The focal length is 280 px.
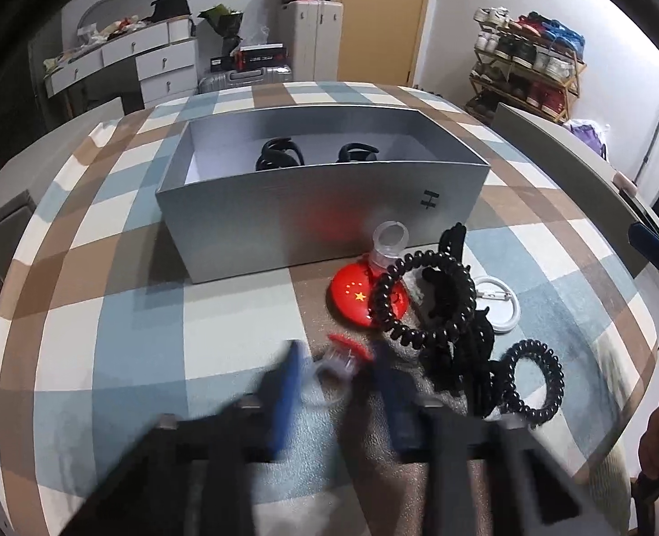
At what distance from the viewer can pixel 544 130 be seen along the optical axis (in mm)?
354

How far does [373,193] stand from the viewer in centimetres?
13.6

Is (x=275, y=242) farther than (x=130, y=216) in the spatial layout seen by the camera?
No

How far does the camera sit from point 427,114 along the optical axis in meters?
0.393

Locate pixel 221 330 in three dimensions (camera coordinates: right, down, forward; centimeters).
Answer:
(-5.6, 3.1, 13.2)

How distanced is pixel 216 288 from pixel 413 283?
0.115 meters

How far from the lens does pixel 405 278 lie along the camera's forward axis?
0.162 metres

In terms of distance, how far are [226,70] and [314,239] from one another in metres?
1.484

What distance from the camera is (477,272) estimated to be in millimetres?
170

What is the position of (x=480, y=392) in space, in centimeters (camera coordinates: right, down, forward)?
(7.2, 5.9, 10.9)

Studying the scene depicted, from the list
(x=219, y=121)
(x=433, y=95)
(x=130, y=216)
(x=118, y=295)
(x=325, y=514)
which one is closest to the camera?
(x=325, y=514)

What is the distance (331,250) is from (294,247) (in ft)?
0.076

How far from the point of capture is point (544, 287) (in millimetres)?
166

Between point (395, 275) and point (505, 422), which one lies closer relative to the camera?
point (505, 422)

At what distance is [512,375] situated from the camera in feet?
0.376

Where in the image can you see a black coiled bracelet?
(427, 297)

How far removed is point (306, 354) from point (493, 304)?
0.385ft

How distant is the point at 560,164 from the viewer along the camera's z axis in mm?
335
